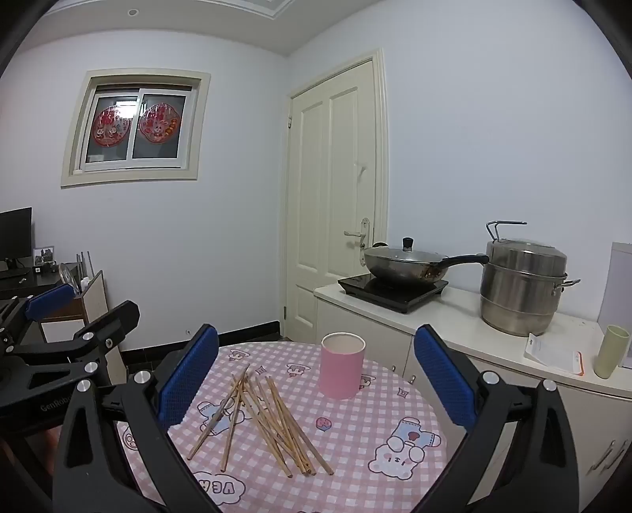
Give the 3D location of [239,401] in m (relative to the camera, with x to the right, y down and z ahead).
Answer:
(-0.138, 0.266, 0.377)

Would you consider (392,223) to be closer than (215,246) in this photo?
Yes

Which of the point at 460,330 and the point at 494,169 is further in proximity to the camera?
the point at 494,169

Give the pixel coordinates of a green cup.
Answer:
(612,351)

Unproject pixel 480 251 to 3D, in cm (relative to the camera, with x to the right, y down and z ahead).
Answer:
(66.3, -2.5, 81.3)

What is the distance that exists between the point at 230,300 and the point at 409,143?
1.601 metres

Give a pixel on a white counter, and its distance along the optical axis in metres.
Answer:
(474, 336), 0.495 metres

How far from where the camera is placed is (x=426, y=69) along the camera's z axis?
83.6 centimetres

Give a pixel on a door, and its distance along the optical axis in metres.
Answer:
(336, 205), 1.439 metres

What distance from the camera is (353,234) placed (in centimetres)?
129.9

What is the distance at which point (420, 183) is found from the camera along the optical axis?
1004 mm

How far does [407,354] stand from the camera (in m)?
0.576

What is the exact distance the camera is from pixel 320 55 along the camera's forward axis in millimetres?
1386

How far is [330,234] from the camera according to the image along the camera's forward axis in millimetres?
1511

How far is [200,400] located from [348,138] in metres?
1.411

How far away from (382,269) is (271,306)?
56.31 inches

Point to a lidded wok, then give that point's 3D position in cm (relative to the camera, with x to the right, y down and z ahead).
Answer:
(407, 264), at (28.0, 2.3, 70.3)

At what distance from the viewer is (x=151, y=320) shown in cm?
140.5

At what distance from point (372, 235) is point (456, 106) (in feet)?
2.570

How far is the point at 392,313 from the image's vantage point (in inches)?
26.27

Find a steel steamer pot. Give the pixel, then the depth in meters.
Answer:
(521, 284), 0.444 meters

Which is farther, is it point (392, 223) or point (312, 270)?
point (312, 270)
